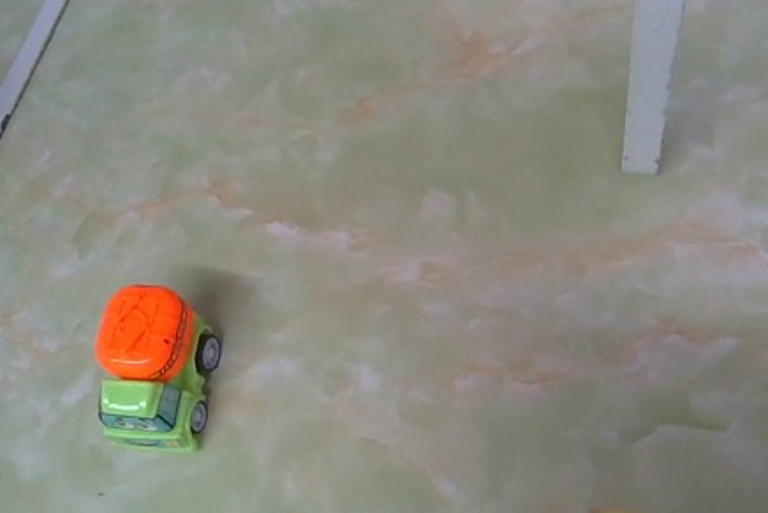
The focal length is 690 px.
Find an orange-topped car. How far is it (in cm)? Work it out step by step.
Location: (159, 351)
Edge pixels: (149, 446), (163, 288)
Apparent span = √((163 - 149)² + (446 - 288)²) = 159 px
Physical span ≈ 5.0 cm
Distance = focal length · physical span / apparent span = 690 · 5.0 / 159 = 21.7 cm
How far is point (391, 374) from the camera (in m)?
0.226
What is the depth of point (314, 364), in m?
0.233
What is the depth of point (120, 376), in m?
0.212
